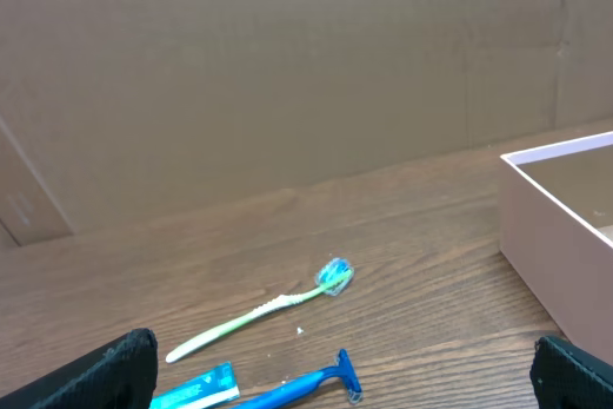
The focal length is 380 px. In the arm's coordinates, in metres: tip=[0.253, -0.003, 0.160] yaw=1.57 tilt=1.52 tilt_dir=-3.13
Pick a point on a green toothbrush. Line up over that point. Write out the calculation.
Green toothbrush: pixel (335, 275)
Where the gripper would land: below the picture
Error right in the picture ≈ -0.042 m
Error up in the picture ≈ 0.240 m
Picture right, in the arm's axes = (cos(yaw), sin(yaw)) = (cos(1.57), sin(1.57)) = (0.001, 1.000)
Picture up, in the arm's axes = (-sin(yaw), cos(yaw)) = (-1.000, 0.001)
Move = error right * picture right + error up * picture up = -0.042 * (0.001, 1.000) + 0.240 * (-1.000, 0.001) = (-0.240, -0.042) m
Goal = tip + move = (0.253, -0.003) + (-0.240, -0.042) = (0.013, -0.045) m
Distance to move = sqrt((-0.240)^2 + (-0.042)^2) = 0.244 m
Already lined up (within 0.02 m)? 0.244 >= 0.02, so no
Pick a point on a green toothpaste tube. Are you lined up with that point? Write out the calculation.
Green toothpaste tube: pixel (207, 390)
Where the gripper would land: below the picture
Error right in the picture ≈ -0.142 m
Error up in the picture ≈ 0.124 m
Picture right, in the arm's axes = (cos(yaw), sin(yaw)) = (cos(1.57), sin(1.57)) = (0.001, 1.000)
Picture up, in the arm's axes = (-sin(yaw), cos(yaw)) = (-1.000, 0.001)
Move = error right * picture right + error up * picture up = -0.142 * (0.001, 1.000) + 0.124 * (-1.000, 0.001) = (-0.124, -0.142) m
Goal = tip + move = (0.253, -0.003) + (-0.124, -0.142) = (0.129, -0.145) m
Distance to move = sqrt((-0.124)^2 + (-0.142)^2) = 0.189 m
Lined up (within 0.02 m)? 0.189 >= 0.02, so no
